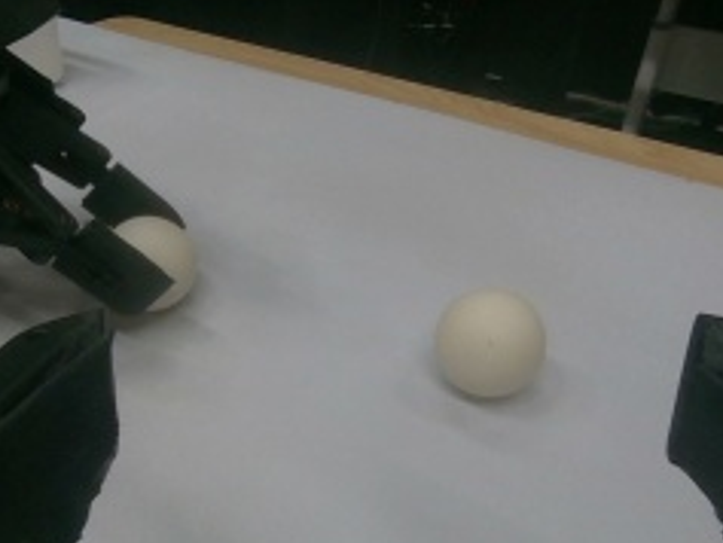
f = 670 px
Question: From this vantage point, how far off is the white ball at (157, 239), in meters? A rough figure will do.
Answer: 0.27 m

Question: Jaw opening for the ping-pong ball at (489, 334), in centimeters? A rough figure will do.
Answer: 4 cm

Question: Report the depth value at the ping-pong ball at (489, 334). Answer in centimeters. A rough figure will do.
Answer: 23 cm

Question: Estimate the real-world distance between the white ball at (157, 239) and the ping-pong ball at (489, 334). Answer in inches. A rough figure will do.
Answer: 5 in

